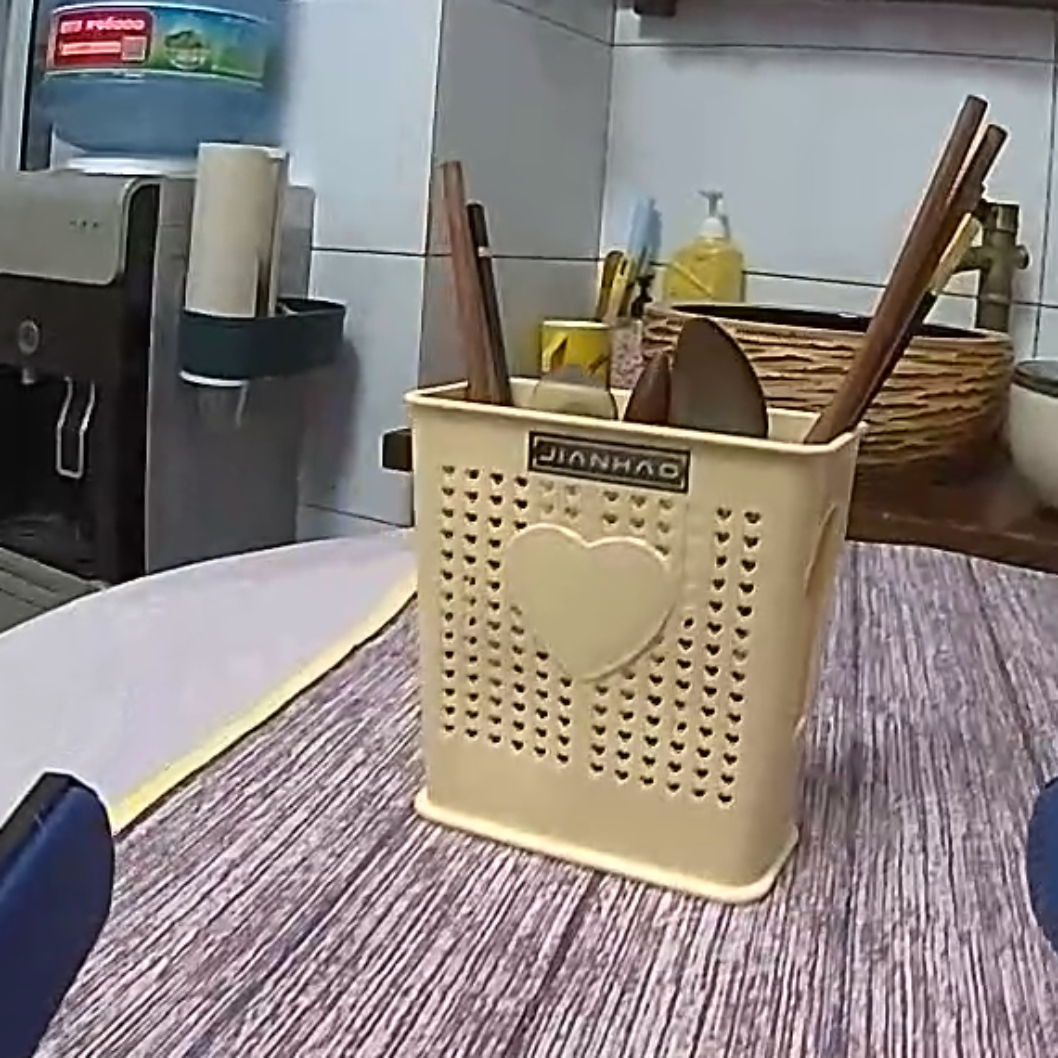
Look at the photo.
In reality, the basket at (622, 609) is 136 mm wide.
